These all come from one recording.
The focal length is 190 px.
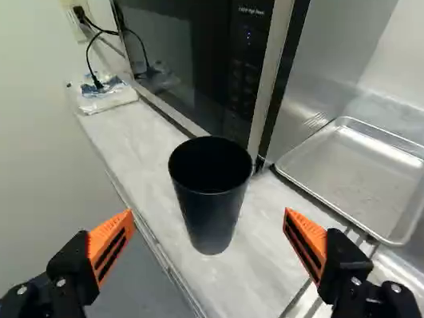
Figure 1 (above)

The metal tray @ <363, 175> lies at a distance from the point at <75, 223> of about 119.4 cm.
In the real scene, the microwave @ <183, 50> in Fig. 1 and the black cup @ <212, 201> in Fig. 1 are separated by 29.4 cm, point to point.
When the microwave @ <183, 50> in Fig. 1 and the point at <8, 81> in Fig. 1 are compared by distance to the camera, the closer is the microwave @ <183, 50> in Fig. 1.
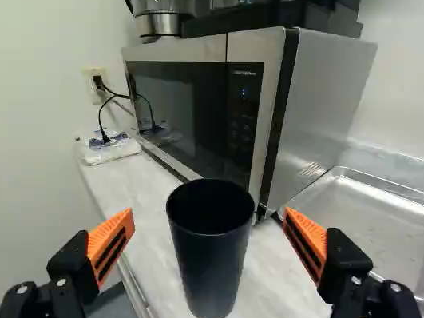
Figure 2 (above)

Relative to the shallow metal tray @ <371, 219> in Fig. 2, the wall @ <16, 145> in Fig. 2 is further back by 17.0 cm.
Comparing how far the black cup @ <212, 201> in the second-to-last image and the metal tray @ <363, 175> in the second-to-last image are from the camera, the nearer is the black cup.
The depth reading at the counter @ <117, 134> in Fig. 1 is 51.5 cm.
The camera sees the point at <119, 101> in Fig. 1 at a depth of 61.7 cm.
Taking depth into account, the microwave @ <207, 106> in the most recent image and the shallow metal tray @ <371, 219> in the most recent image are 41.0 cm apart.
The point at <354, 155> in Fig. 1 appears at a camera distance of 46.1 cm.
